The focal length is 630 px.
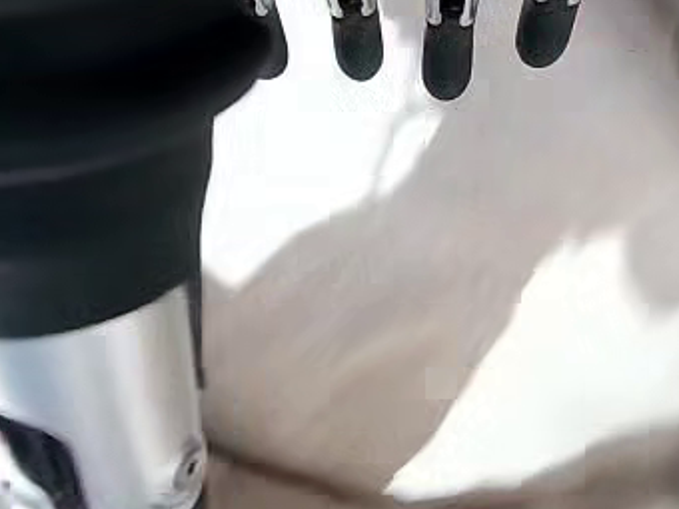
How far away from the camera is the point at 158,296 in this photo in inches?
3.55

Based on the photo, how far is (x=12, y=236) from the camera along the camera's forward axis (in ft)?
0.222

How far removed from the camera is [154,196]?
0.081m

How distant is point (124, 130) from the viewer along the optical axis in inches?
2.79

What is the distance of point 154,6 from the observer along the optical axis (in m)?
0.064

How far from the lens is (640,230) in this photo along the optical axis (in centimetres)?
35.2

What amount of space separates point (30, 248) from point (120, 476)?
45 millimetres

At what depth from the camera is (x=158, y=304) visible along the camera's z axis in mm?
91

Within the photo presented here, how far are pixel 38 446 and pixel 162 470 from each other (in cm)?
1.8

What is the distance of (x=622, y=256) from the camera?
353 millimetres

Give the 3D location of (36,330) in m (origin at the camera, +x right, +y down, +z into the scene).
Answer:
(-0.038, 0.009, 0.081)

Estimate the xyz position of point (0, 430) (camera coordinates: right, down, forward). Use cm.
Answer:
(-4.9, 2.5, 9.4)

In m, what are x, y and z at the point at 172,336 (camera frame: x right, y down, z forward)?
(-0.024, 0.012, 0.094)

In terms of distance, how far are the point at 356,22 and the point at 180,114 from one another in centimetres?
11.4

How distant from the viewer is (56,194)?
68 mm
